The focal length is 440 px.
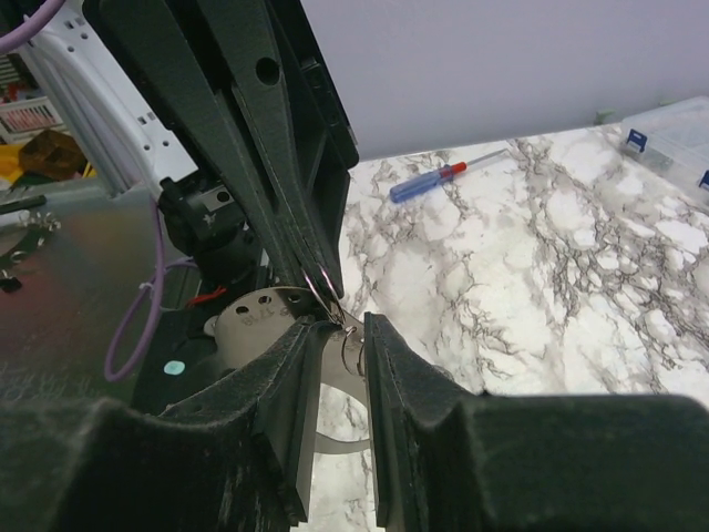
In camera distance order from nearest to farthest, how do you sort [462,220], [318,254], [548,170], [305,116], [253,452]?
[253,452] < [318,254] < [305,116] < [462,220] < [548,170]

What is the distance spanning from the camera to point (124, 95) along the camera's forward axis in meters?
0.414

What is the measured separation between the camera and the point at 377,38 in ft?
2.069

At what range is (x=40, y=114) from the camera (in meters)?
2.008

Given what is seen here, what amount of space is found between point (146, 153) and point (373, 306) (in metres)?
0.277

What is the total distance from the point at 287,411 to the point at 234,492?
3.9 centimetres

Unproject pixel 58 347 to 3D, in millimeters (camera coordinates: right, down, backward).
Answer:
(-352, 92, -504)

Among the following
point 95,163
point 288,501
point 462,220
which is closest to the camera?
point 288,501

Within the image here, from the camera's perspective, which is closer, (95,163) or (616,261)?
(616,261)

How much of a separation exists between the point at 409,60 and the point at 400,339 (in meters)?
0.637

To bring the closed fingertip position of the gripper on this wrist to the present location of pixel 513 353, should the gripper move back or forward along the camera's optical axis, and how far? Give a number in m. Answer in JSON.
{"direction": "forward", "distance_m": 0.261}

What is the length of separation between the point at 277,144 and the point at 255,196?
0.019 metres

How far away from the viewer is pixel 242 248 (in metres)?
0.516

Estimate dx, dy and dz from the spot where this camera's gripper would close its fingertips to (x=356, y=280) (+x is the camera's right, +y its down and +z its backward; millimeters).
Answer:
(4, -6, -362)

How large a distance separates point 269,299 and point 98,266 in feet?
1.873

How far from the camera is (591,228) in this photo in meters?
0.513

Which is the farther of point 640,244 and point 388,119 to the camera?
point 388,119

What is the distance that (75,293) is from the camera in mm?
572

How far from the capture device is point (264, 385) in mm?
88

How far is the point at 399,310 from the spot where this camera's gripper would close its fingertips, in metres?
0.325

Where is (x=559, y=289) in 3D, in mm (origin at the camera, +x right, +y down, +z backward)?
(213, 22, -455)

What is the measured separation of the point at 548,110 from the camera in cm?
71.8

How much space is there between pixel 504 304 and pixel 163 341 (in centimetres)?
37.6

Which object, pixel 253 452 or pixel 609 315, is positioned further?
pixel 609 315

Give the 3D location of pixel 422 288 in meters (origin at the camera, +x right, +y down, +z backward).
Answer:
(0.072, 0.022, -0.486)

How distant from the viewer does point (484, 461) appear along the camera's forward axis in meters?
0.034

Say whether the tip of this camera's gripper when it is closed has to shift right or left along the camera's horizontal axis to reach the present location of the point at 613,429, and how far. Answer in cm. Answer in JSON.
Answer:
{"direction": "right", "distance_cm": 2.4}
